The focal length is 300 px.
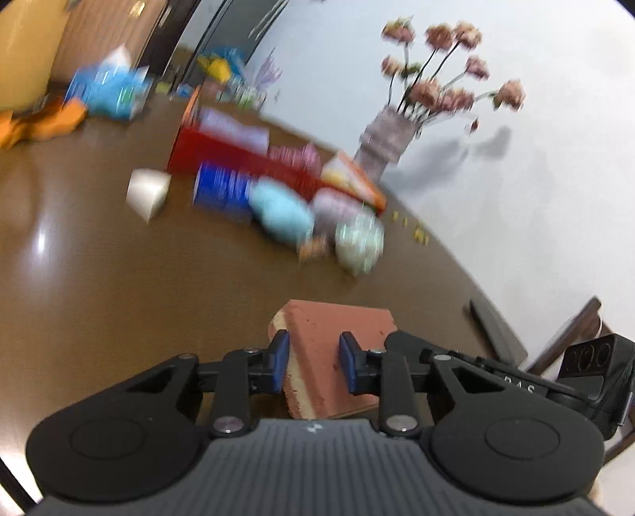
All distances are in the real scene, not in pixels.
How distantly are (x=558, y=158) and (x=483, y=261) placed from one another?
1.241 feet

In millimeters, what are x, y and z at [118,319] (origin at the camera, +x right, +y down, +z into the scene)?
(-128, 35, 158)

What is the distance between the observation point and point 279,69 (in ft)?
6.09

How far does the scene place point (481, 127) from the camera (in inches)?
29.37

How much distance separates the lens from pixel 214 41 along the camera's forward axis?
7.003 ft

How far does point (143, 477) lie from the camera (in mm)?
37

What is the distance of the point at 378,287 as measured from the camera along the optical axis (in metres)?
0.39

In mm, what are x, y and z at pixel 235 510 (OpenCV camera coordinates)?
(-13, 39, 34)

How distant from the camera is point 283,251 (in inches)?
12.87

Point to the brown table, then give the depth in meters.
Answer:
(119,298), 0.169 meters

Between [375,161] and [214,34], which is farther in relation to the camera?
[214,34]

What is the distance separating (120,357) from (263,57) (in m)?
2.78

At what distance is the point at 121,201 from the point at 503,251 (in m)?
0.83

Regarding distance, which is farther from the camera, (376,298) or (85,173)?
(376,298)

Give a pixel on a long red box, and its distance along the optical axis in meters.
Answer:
(222,151), 0.316 meters

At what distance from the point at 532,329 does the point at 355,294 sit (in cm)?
58.6

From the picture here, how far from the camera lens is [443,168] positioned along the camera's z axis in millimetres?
855

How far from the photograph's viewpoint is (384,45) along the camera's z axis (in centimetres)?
109.9

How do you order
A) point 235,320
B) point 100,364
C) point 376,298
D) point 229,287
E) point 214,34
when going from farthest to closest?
point 214,34, point 376,298, point 229,287, point 235,320, point 100,364

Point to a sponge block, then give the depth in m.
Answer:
[337,318], 0.175 m

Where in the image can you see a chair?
(576, 330)
